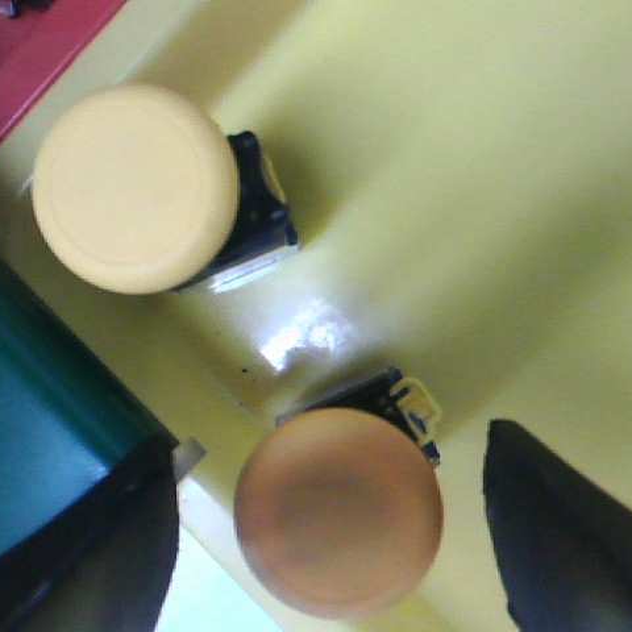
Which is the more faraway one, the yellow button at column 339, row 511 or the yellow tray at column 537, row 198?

yellow tray

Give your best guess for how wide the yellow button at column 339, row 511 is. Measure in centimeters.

3.8

